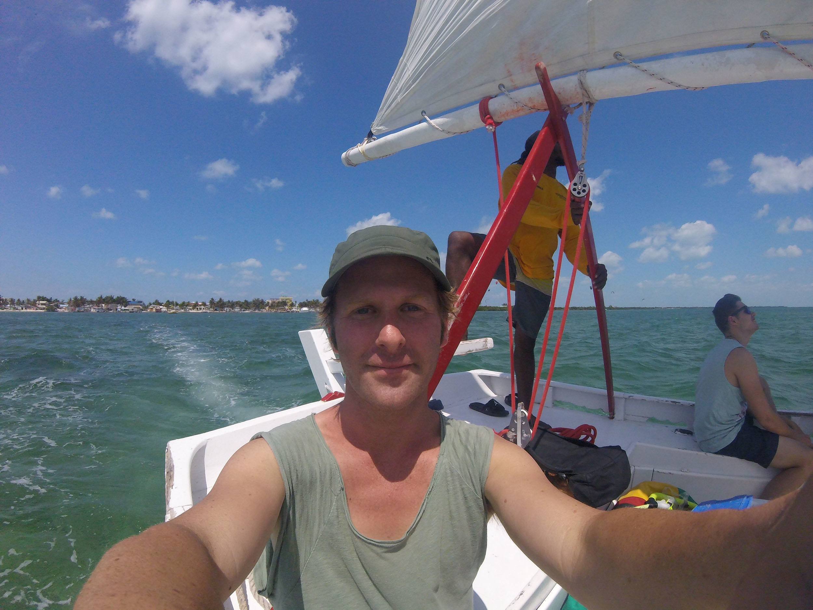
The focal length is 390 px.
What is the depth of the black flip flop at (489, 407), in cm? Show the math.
Endpoints: (471, 402), (507, 415)
Actual span ≈ 38.0 cm
Span in the image = √((507 - 471)² + (415 - 402)²) = 38 px
Distance = focal length × actual span / span in the image = 390 × 38.0 / 38 = 390.0 cm
